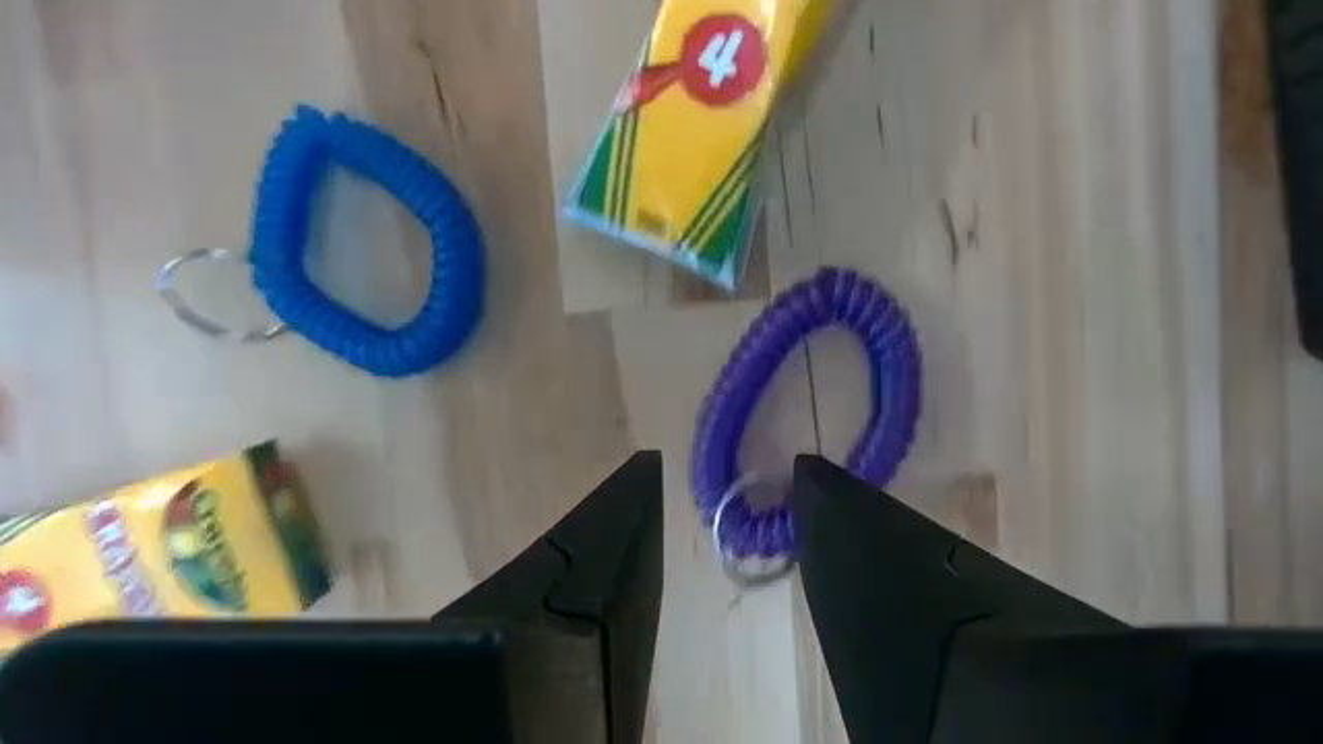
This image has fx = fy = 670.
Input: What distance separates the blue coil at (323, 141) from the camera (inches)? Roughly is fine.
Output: It's roughly 5 in from the lens.
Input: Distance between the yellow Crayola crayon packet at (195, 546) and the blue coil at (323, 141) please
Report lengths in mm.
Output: Estimated: 90 mm.
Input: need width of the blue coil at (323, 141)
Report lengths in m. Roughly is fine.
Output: I'd estimate 0.05 m.
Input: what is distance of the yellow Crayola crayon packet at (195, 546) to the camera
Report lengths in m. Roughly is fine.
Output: I'd say 0.14 m.
